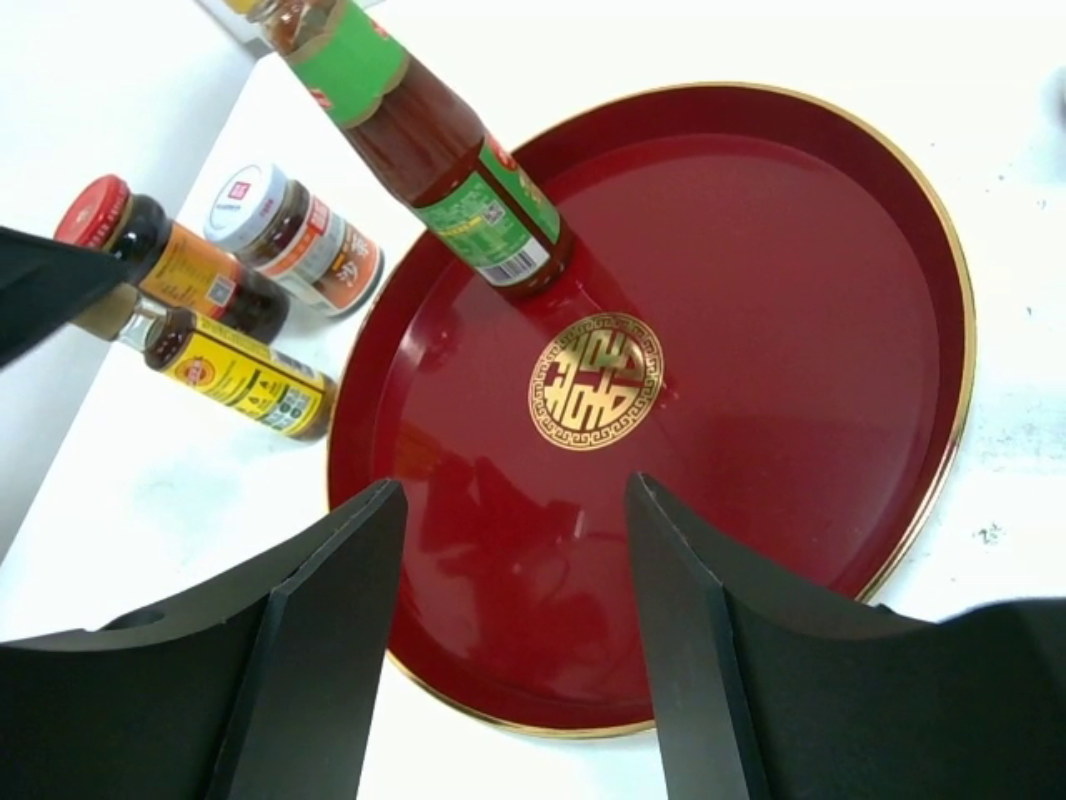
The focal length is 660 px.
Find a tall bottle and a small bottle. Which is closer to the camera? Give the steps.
Tall bottle: at (412, 129), depth ≈ 26.1 cm
Small bottle: at (220, 362), depth ≈ 34.6 cm
Compare the depths: 26.1 < 34.6
Answer: tall bottle
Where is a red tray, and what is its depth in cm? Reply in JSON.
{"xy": [753, 334], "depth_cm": 27.3}
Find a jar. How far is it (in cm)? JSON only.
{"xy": [175, 267], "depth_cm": 41.9}
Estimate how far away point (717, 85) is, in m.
0.306
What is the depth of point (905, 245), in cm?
25.1
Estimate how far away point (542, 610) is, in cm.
27.4
